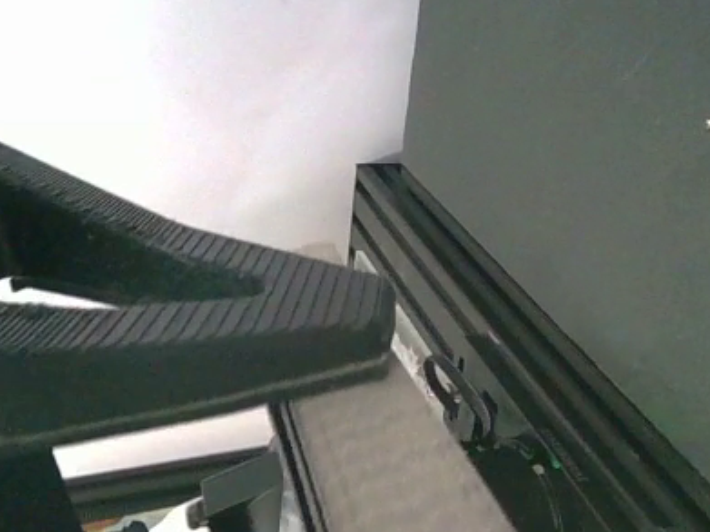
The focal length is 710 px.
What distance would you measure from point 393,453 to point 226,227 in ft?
1.686

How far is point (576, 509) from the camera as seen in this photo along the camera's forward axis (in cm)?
29.2

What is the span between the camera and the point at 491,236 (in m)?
0.371

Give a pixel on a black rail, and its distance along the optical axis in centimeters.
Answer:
[525, 425], 33.1 centimeters

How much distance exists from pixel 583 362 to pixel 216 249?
9.70 inches

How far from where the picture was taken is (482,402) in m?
0.373

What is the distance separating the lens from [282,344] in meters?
0.072

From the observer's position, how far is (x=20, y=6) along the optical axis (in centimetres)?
44.4

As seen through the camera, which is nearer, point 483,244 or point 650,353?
point 650,353

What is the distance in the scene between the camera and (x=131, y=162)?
1.687 ft

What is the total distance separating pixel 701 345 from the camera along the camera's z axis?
0.776 ft

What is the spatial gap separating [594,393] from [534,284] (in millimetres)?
61

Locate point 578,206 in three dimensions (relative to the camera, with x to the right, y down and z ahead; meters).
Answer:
(0.094, -0.025, 0.299)

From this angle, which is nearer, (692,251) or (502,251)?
(692,251)

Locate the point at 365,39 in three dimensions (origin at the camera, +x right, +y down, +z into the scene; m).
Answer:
(0.008, -0.160, 0.516)

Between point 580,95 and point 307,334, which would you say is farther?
point 580,95

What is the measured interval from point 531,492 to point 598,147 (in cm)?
14.7

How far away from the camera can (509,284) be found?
361 millimetres
